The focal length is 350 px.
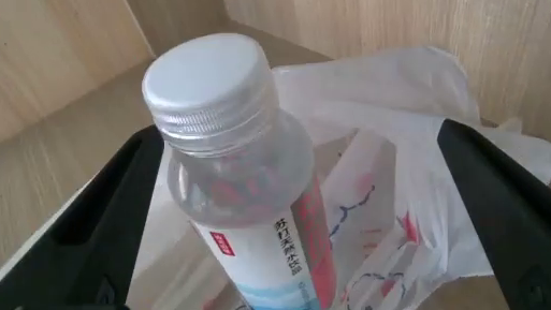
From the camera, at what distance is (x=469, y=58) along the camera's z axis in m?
0.31

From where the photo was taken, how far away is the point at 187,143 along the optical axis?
0.11m

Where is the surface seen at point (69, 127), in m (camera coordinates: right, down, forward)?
(-0.284, -0.039, 0.477)

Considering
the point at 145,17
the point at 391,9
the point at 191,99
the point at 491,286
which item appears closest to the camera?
the point at 191,99

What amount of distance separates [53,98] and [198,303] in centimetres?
41.4

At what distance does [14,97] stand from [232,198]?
1.647ft

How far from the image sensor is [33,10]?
44.4cm

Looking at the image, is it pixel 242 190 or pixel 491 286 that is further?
pixel 491 286

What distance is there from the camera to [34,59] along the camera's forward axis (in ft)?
1.54

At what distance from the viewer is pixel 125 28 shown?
1.704 ft

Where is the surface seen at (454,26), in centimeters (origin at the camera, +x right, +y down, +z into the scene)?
(15.4, -11.1, 30.0)

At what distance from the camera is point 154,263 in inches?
10.28

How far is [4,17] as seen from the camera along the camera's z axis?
430 millimetres

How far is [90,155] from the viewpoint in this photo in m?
0.42

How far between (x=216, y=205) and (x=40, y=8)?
47.6cm

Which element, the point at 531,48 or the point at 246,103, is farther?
the point at 531,48

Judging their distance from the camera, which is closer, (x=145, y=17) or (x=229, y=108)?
(x=229, y=108)

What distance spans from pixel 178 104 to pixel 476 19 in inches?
10.93

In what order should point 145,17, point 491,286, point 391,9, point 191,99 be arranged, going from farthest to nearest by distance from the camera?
1. point 145,17
2. point 391,9
3. point 491,286
4. point 191,99

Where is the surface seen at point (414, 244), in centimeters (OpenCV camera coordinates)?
(9.6, 6.2, 24.4)

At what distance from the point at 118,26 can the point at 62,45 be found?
0.08 m

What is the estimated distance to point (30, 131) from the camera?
1.609 ft

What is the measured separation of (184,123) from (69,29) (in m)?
0.48
